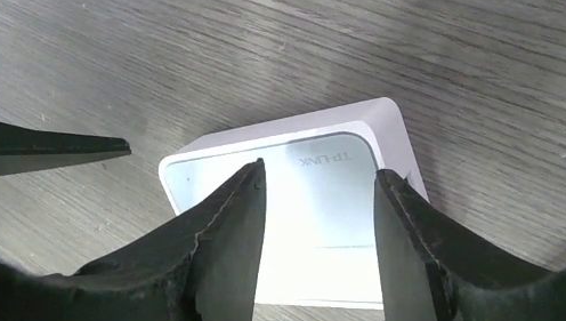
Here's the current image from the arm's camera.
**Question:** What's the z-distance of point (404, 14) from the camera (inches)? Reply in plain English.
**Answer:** Point (404, 14) lies at roughly 6 inches from the camera.

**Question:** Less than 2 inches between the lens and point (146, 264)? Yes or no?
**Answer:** No

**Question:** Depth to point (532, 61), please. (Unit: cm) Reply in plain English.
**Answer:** Relative to the camera, point (532, 61) sits at a depth of 13 centimeters.

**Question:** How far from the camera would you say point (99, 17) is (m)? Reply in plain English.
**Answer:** The camera sees point (99, 17) at a depth of 0.22 meters.

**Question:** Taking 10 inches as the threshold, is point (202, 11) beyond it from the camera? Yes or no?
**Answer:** No

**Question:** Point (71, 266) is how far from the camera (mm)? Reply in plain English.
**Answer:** In this image, the depth of point (71, 266) is roughly 344 millimeters.

